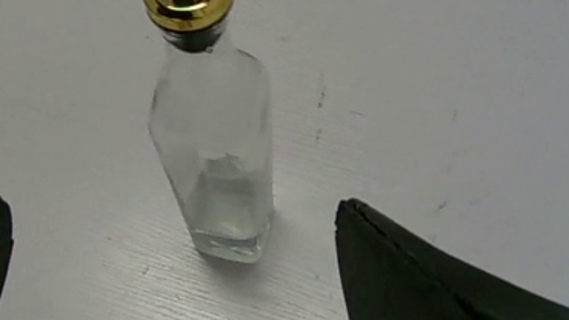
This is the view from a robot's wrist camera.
[request] How deep is the bottle at 209,110 relative to the fingertips, in the gripper's pointing direction, in centimeters? Format: JSON
[reply] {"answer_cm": 10.8}
[request] My fingers vs the bottle at 209,110: how far apart, left to right, in centimeters? Format: JSON Count right as positive.
[reply] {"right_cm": 1.1}
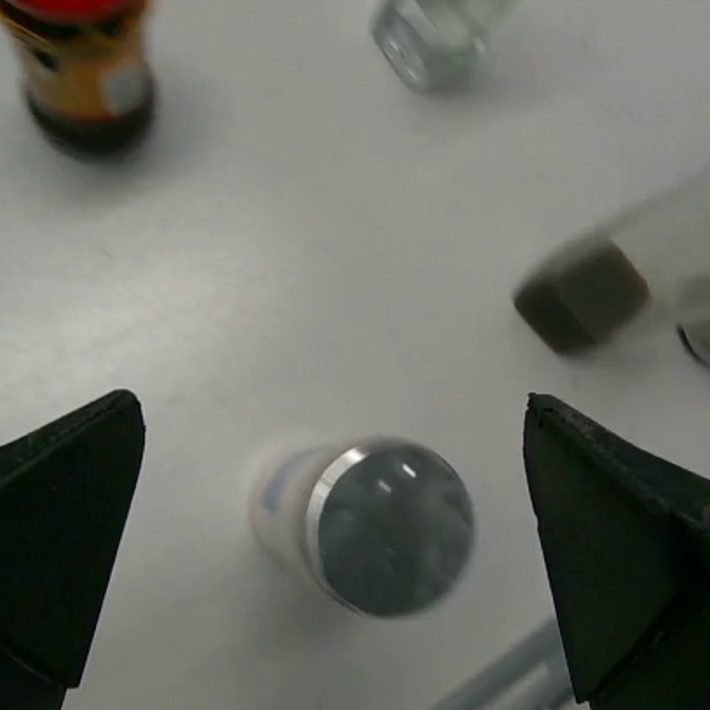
[request] How deep is the silver-lidded jar at 370,520 relative to the fingertips, in the gripper's pointing direction, in centimeters? Format: JSON
[reply] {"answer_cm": 0.9}
[request] My fingers vs the silver-lidded jar at 370,520: how far apart, left to right, in centimeters? Format: JSON Use signs: + is right.
[reply] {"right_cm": 1.0}
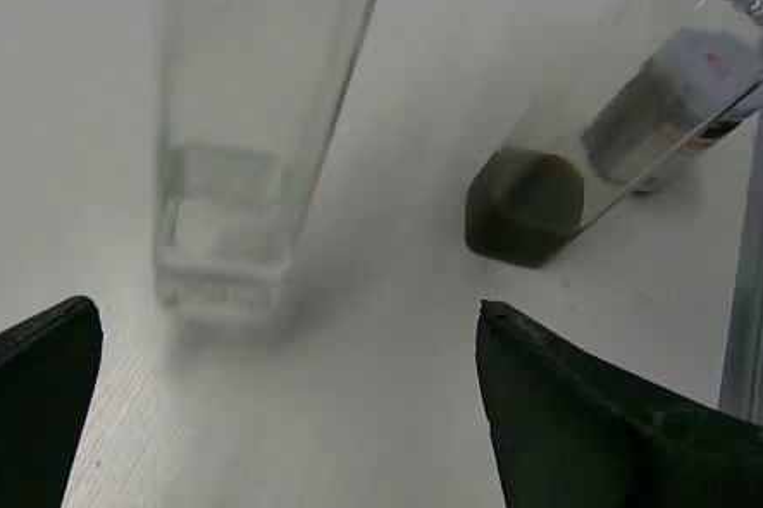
[request] How deep is the bottle at 698,26 relative to the fingertips, in the gripper's pointing direction, in centimeters? Format: JSON
[reply] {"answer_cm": 14.0}
[request] My fingers vs the bottle at 698,26: how far apart, left to right, in centimeters? Format: JSON Count right as positive.
[reply] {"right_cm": 15.0}
